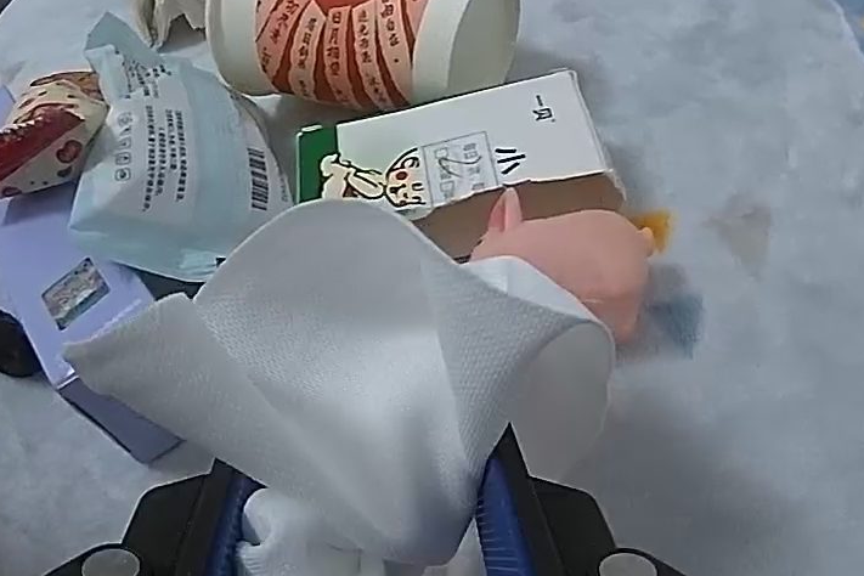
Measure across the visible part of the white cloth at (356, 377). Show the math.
Real size ≈ 5.6 cm
Opposite edges: (264, 228), (459, 544)
Size in pixels = √((459 − 264)² + (544 − 228)²) = 371 px
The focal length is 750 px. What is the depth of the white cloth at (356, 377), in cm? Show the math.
Distance from the camera = focal length × real size ÷ size in pixels = 750 × 5.6 ÷ 371 = 11.3 cm
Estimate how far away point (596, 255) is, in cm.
16.0
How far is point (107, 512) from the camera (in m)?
0.184
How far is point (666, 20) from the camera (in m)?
0.244
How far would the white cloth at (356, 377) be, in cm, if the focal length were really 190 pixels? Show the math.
Distance from the camera = focal length × real size ÷ size in pixels = 190 × 5.6 ÷ 371 = 2.9 cm
